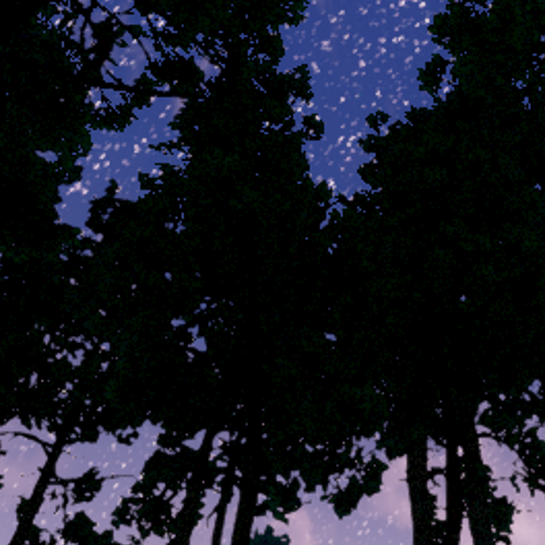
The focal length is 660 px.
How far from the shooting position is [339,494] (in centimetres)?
1807

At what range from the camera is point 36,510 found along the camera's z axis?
33423 millimetres

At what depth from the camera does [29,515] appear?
109 ft

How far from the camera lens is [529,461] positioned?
19120 millimetres

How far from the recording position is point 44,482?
34186mm

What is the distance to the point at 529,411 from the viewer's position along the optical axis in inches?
664
